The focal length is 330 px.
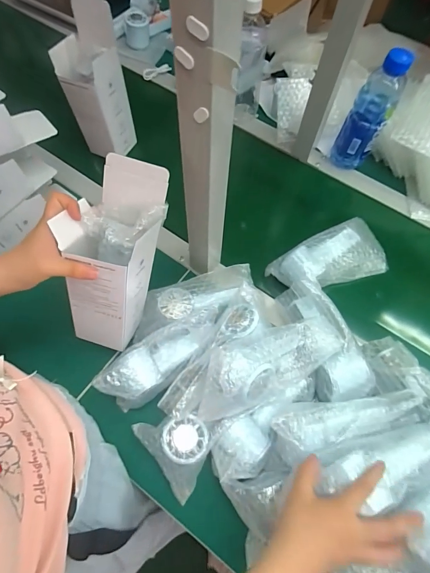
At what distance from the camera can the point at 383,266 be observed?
1.917ft

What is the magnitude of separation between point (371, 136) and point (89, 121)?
533mm

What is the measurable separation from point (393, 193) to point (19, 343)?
720mm

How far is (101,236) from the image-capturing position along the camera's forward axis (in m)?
0.37

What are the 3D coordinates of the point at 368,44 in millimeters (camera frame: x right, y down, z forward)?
(642, -1009, 1363)

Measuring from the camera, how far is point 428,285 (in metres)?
0.91

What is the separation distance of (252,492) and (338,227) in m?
0.44

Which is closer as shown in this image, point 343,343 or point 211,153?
point 211,153

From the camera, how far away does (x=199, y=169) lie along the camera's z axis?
37.1cm

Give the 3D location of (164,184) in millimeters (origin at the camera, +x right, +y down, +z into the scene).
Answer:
(-56, -114, 362)

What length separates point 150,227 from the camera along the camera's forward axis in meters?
0.36

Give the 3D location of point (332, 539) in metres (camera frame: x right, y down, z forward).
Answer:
(0.113, 0.245, 0.315)

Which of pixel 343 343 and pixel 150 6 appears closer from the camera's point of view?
pixel 343 343

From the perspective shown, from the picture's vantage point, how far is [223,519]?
425 mm

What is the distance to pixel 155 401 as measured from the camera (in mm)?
478

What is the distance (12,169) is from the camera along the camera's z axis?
50.9 cm

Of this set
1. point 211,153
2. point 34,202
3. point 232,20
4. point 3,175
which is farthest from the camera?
point 34,202

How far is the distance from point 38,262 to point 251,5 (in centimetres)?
54.9

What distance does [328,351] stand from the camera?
44.4 cm

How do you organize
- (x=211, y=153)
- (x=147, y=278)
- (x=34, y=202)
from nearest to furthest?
(x=211, y=153)
(x=147, y=278)
(x=34, y=202)

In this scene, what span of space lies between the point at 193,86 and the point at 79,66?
40.3cm

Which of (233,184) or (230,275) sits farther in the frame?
(233,184)

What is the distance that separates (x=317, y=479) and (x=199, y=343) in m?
0.22
